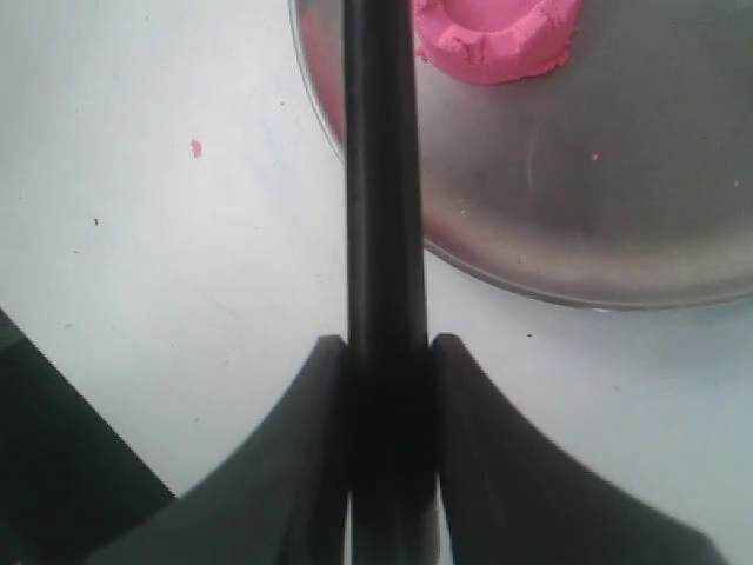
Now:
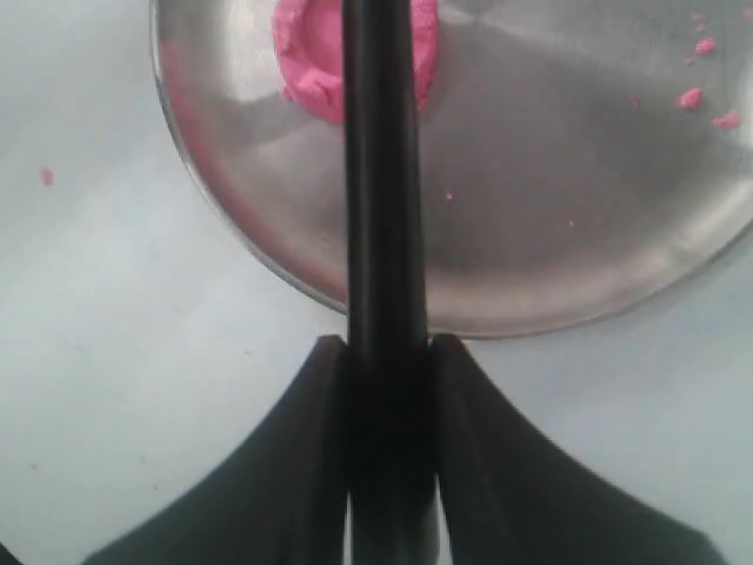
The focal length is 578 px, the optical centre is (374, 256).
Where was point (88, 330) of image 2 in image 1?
[234, 290]
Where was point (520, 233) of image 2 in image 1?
[675, 196]
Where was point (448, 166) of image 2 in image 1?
[594, 125]
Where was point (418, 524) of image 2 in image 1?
on the gripper
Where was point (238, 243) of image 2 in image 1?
hidden
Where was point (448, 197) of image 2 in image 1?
[594, 157]
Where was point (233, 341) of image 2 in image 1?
hidden
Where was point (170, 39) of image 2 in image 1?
[308, 8]
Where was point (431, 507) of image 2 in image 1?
on the gripper
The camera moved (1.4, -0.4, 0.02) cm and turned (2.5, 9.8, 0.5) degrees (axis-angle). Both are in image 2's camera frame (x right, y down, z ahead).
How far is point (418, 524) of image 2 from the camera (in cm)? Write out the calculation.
Match in image 1: it moves with the camera, so can't triangulate
Depth by eye ~ 6.2 cm
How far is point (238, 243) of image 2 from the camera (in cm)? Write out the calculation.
Match in image 1: hidden, so can't triangulate
Depth by eye ~ 24.5 cm
